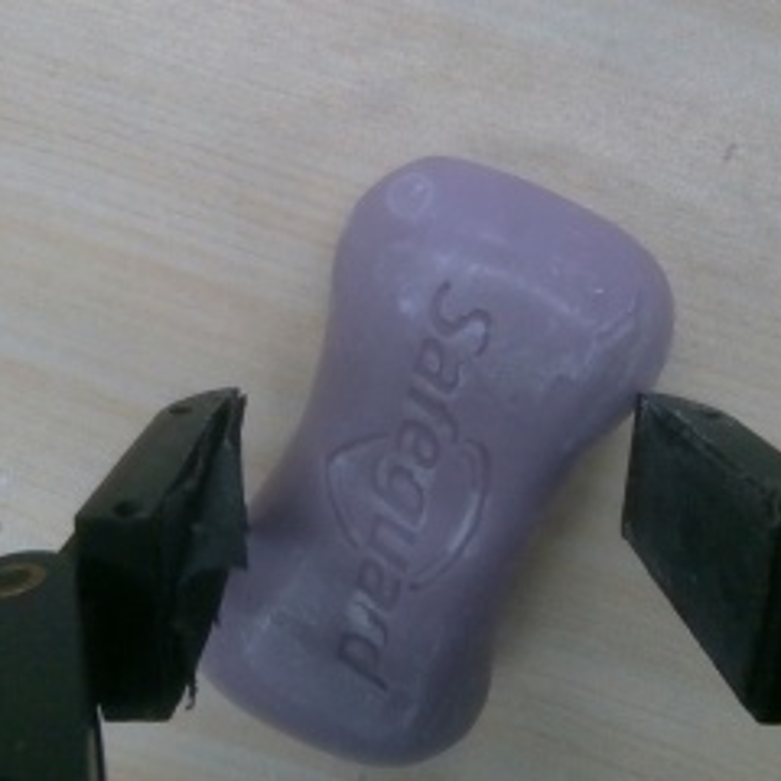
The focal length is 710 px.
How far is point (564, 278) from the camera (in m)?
0.11
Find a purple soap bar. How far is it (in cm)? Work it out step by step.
Pixel: (502, 314)
Endpoints: (286, 729), (553, 197)
Apparent size = sqrt((553 - 286)**2 + (729 - 197)**2) = 595 px
Real size ~ 9.6 cm
Depth = focal length * real size / apparent size = 710 * 9.6 / 595 = 11.5 cm
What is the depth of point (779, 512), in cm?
7.0
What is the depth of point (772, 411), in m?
0.13
